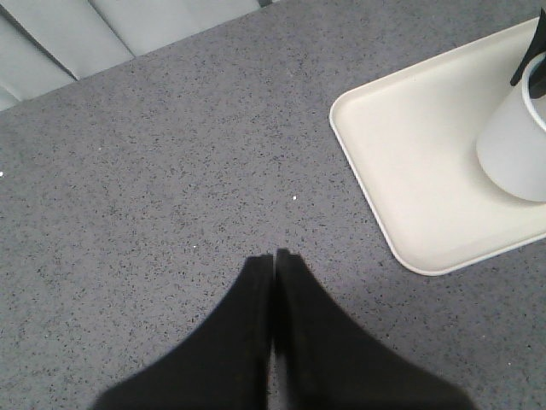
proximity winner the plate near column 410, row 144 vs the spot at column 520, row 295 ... spot at column 520, row 295
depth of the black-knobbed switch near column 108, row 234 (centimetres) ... No black-knobbed switch in this image.
